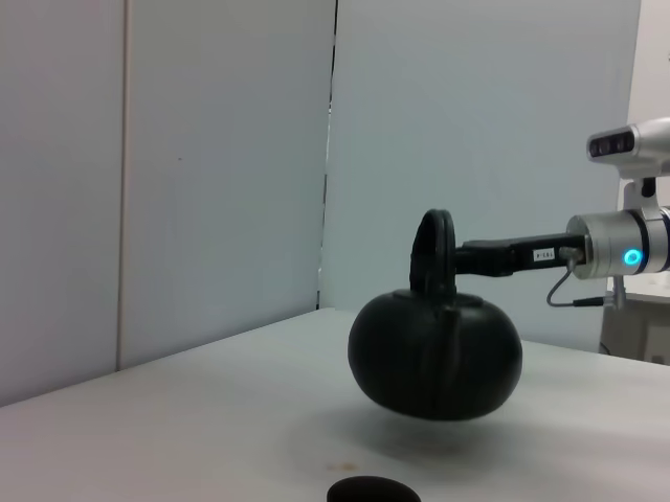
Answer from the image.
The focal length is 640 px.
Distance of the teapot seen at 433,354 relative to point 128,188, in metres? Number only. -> 0.348
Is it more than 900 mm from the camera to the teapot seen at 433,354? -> nope
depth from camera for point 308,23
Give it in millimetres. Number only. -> 863
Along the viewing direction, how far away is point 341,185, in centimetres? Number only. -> 95.0
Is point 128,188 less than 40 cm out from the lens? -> nope
